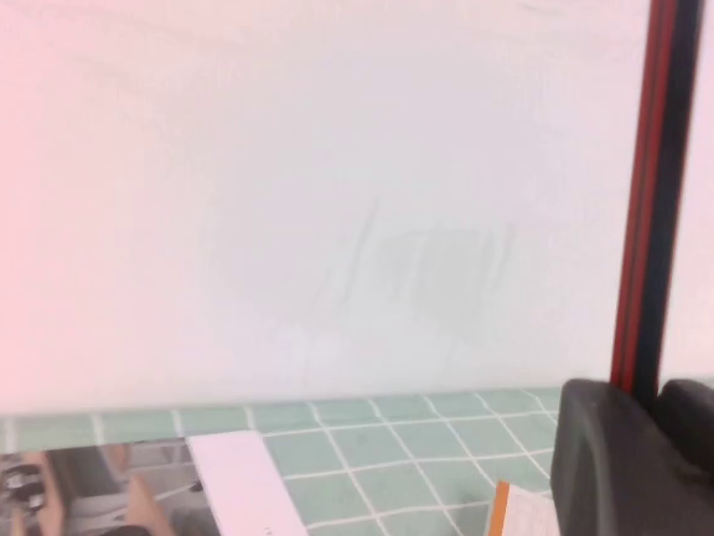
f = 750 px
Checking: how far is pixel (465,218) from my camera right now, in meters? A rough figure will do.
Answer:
0.51 m
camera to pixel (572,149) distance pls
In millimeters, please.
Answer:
523 mm
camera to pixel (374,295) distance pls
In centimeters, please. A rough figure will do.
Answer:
51 cm
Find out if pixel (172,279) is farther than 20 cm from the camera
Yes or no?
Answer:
yes
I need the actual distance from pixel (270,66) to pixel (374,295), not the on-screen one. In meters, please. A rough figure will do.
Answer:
0.17 m
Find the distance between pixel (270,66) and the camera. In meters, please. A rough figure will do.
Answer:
0.41 m
